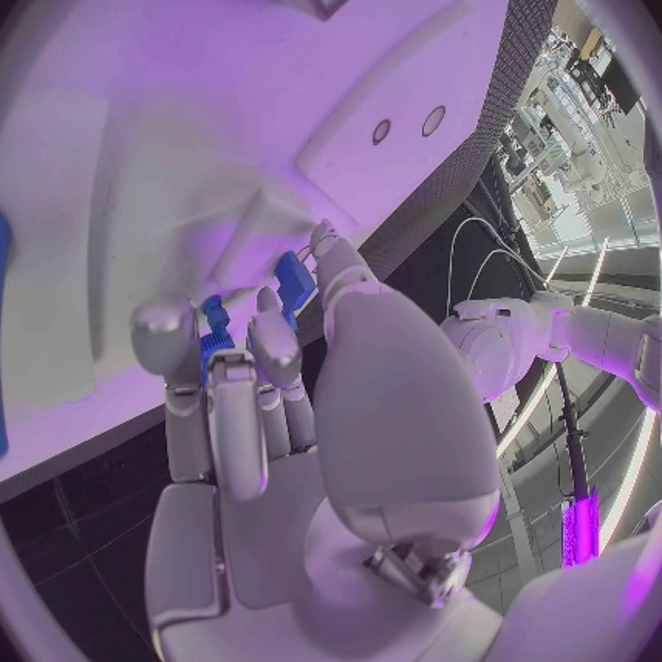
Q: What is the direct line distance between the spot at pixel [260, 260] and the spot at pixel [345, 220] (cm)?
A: 7.7 centimetres.
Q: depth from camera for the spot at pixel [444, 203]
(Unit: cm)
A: 34.7 centimetres.
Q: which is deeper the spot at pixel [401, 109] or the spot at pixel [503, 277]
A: The spot at pixel [503, 277].
